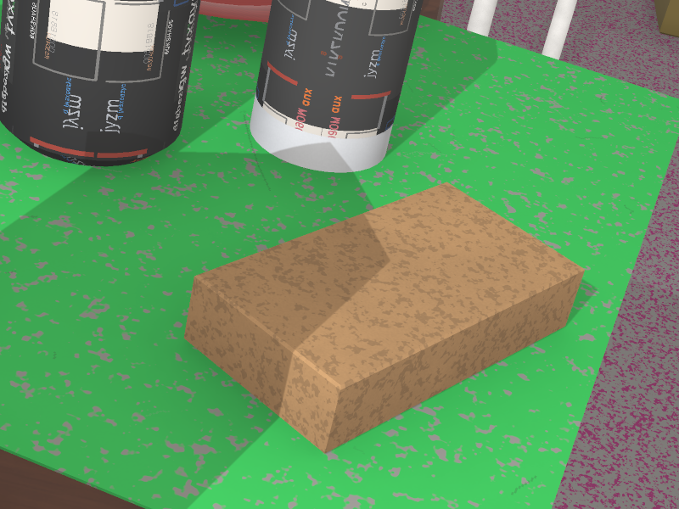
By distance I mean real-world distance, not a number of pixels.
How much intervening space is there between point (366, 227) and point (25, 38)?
0.444ft

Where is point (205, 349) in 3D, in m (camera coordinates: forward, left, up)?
(0.421, 0.040, -0.029)

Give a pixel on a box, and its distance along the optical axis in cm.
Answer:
(379, 310), 41.7 cm

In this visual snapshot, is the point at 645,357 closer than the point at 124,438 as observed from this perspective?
No

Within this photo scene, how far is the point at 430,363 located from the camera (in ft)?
1.359

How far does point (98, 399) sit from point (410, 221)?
0.126m

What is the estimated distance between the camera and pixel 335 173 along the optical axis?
533 mm

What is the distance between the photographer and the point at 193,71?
58.2 cm

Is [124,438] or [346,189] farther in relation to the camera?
[346,189]

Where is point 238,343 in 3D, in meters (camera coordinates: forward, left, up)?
(0.409, 0.030, -0.026)

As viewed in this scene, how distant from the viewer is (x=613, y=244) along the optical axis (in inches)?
20.83

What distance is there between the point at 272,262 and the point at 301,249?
0.044 feet

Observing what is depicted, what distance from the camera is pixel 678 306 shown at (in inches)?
69.92

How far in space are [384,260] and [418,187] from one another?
10.1 centimetres

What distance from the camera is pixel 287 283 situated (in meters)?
0.419

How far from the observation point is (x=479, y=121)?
59.6cm

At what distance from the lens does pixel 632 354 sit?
166.5cm

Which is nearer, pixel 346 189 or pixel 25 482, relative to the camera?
pixel 25 482
